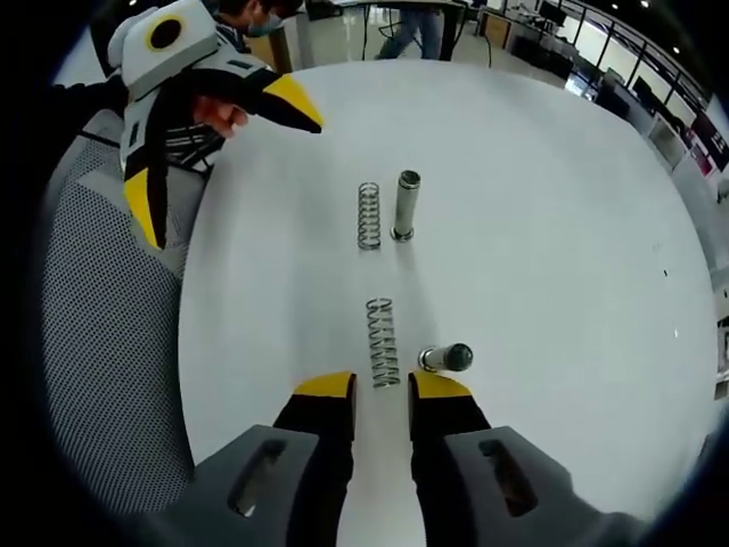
Which has the lower depth value, the pin @ (444, 359) or point (333, 80)?
pin @ (444, 359)
Which has the lower depth value, point (392, 381) or point (467, 275)?
point (392, 381)
Which has the lower depth value, point (465, 285) or point (265, 182)?
point (465, 285)
Which has the lower depth value, point (303, 73) or point (336, 319)?
point (336, 319)
